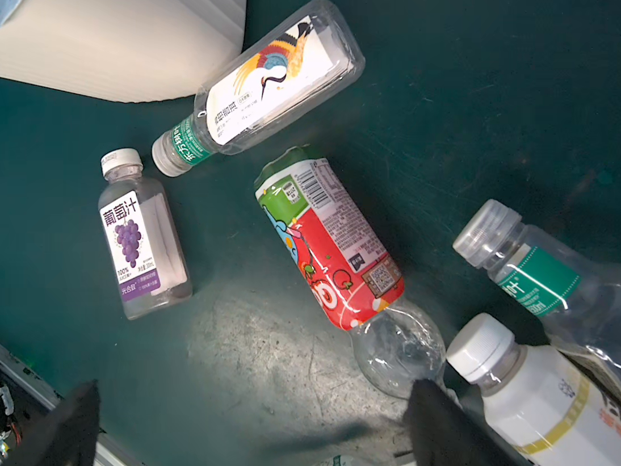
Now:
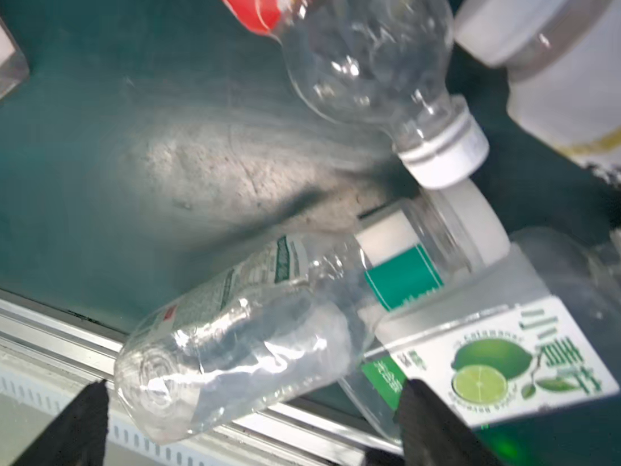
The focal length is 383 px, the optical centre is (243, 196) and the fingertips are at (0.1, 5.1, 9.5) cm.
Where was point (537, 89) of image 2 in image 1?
[494, 403]
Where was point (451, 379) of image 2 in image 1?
out of view
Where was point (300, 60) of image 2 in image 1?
[360, 349]
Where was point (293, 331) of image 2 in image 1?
out of view
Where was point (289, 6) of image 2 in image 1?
[358, 327]
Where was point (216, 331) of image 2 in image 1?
out of view
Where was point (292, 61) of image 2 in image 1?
[356, 348]
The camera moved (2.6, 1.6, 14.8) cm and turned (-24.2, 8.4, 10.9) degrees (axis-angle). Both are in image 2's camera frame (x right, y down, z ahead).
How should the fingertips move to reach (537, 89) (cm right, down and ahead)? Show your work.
Same point in image 1: (494, 403)
Lens distortion: small
Without the rotation = (494, 403) rotated by (24.2, -8.4, -10.9) degrees = (416, 180)
Disparity in x = 416 - 537 = -121 px
Pixels from centre = 416 - 243 = 173 px
Depth = (focal length * move right - pixels from centre * move ahead) / disparity = (383 * 2.6 - 173 * 14.8) / (-121) = (995.8 - 2560.4) / (-121) = -1564.6 / (-121) = 12.9 cm
Right of the camera: about 10.0 cm
Down from the camera: about -3.4 cm
Offset = (right, down, depth) - fingertips = (10.0, -3.4, 12.9) - (0.1, 5.1, 9.5) = (9.9, -8.5, 3.4) cm
Between the fingers? no
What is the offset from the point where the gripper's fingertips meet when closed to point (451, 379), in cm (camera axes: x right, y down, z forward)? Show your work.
Same point in image 1: out of view, so can't triangulate
Depth by eye: about 18.9 cm
Right of the camera: about 10.3 cm
Down from the camera: about 8.5 cm
Offset = (right, down, depth) - fingertips = (10.3, 8.5, 18.9) - (0.1, 5.1, 9.5) = (10.2, 3.4, 9.4) cm
Between the fingers? no
